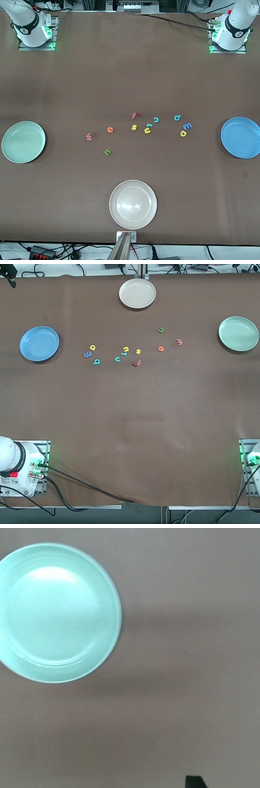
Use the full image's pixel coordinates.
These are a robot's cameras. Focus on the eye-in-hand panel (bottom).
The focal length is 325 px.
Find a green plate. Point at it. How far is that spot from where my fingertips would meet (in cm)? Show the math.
Where the fingertips would meet: pixel (92, 781), depth ≈ 16.4 cm
Green plate: pixel (50, 612), depth ≈ 47.7 cm
Forward = object depth − fingertip depth = 47.7 − 16.4 = 31.3 cm
Right of the fingertips ≈ -8.3 cm
Down from the fingertips ≈ -13.5 cm
Straight-line distance = √(forward² + right² + down²) = √(31.3² + (-8.3)² + (-13.5)²) = 35.1 cm
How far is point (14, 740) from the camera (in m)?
0.542
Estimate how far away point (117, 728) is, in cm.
53.4
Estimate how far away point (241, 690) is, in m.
0.514
